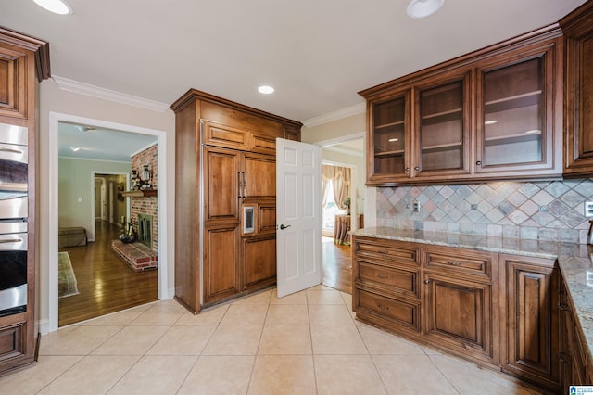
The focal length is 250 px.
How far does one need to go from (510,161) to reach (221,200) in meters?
2.80

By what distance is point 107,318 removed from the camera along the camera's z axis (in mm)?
2668

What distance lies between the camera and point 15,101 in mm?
1856

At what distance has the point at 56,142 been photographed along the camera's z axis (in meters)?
2.49

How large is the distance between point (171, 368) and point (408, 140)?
282 cm

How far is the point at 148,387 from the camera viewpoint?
5.58 feet

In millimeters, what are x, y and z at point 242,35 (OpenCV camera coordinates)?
(-398, -1188, 1829)

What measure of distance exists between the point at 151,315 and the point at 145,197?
3834mm

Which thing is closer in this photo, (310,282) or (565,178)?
(565,178)

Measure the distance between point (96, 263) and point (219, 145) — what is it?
392 centimetres

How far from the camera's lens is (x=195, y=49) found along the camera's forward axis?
200 centimetres

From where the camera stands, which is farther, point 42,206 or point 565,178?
point 42,206

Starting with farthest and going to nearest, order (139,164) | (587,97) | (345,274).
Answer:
(139,164)
(345,274)
(587,97)

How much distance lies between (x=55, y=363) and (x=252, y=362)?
1.53 m

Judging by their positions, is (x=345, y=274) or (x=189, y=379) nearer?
(x=189, y=379)

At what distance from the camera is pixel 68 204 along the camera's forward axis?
714 cm

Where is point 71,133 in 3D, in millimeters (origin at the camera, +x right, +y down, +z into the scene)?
(-4125, -1182, 4570)

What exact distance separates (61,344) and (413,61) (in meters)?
3.98

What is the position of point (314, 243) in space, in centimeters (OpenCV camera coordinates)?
(27, 68, 368)

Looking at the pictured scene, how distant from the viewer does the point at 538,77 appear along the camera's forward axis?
1872mm

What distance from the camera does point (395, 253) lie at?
2.26m

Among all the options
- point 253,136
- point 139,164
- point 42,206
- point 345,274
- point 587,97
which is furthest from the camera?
point 139,164

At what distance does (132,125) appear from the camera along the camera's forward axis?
2.92 meters
